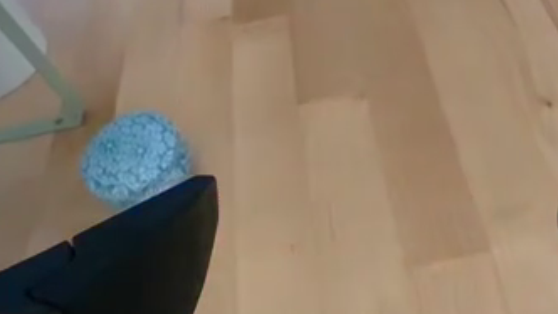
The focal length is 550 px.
- How far is point column 540, row 254 from me, looking through this camera (centimetres)? Answer in JSON.
- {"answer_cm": 27.7}
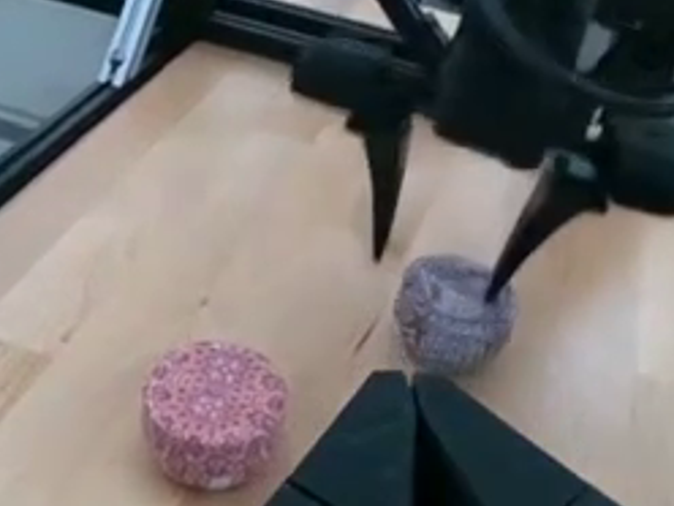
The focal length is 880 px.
- How far is point column 262, row 31 from me, looking through this camera (centimetres)? Answer in JSON.
- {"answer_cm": 72.5}
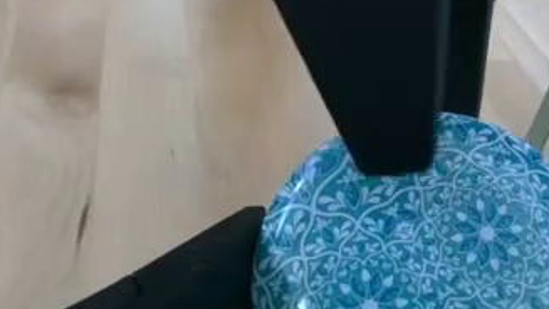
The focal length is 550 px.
- How far is point column 428, row 34 from me, looking through this camera (centimetres)? Answer in JSON.
- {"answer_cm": 7.9}
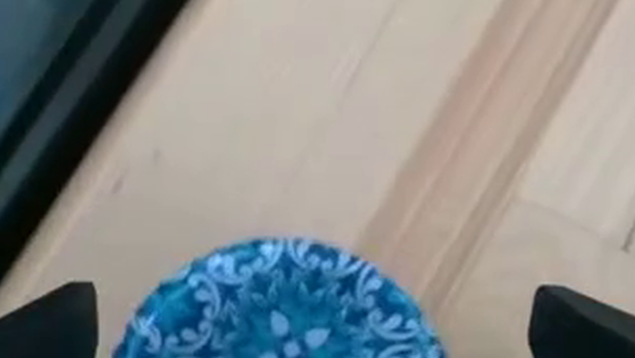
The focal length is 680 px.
- How far is point column 345, row 89 from me, looking through this camera (centimetres)? Answer in JSON.
- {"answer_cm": 17.1}
